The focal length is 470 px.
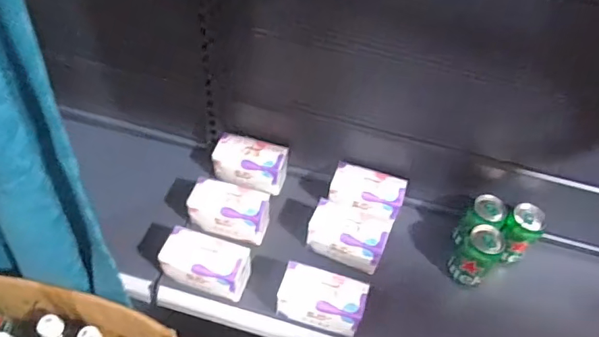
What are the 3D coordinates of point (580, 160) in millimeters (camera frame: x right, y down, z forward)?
(452, -12, 759)

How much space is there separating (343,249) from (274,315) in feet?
0.515

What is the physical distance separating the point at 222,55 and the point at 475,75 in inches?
16.06

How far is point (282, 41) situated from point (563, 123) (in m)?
0.462

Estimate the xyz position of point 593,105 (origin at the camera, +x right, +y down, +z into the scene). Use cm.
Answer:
(43.9, -9.4, 70.4)

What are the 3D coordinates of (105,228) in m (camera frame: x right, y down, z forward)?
(-0.333, 0.102, 0.810)

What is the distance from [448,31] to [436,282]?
443mm

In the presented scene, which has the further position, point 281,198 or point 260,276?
point 281,198

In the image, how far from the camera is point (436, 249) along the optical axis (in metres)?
0.903

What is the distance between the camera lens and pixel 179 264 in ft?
2.385

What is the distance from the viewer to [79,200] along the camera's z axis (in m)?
0.536

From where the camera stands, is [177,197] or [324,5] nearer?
[324,5]

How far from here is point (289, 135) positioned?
88.5 cm

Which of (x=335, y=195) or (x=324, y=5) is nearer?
(x=324, y=5)

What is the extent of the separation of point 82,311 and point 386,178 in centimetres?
54.8

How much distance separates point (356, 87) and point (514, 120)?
0.264m

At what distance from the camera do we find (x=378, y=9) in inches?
28.90

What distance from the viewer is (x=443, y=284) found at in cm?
86.7

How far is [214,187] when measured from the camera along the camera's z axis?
2.665ft

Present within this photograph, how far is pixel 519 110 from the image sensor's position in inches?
30.02

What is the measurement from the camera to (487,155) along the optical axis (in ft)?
2.703

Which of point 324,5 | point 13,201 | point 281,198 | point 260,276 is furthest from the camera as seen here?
point 281,198

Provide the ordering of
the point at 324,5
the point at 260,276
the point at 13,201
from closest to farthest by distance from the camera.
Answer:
the point at 13,201 → the point at 324,5 → the point at 260,276
